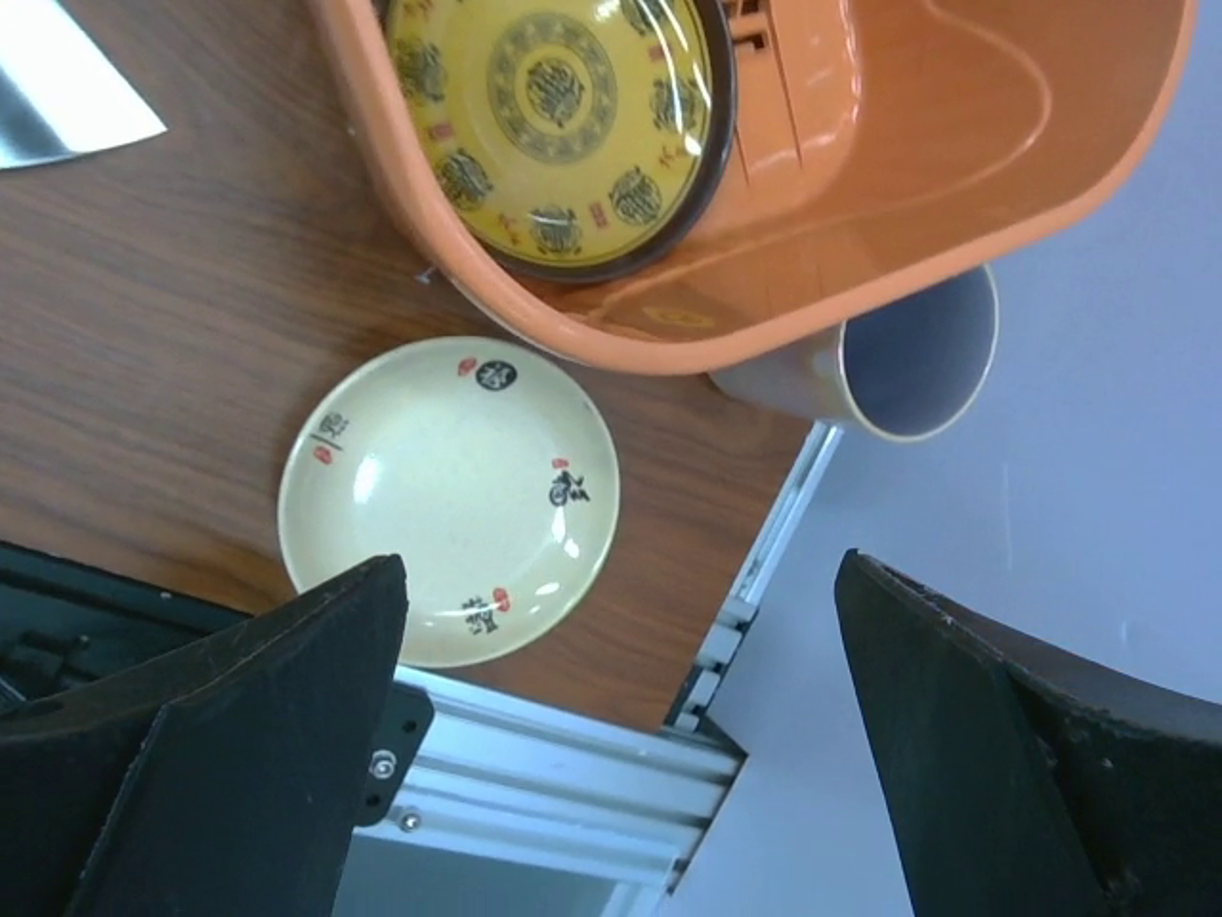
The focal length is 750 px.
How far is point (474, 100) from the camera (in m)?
0.285
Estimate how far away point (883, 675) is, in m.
0.121
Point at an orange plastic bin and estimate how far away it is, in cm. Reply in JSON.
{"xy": [923, 138], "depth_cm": 32.9}
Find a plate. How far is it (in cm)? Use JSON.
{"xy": [461, 457], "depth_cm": 34.1}
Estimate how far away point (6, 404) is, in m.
0.274
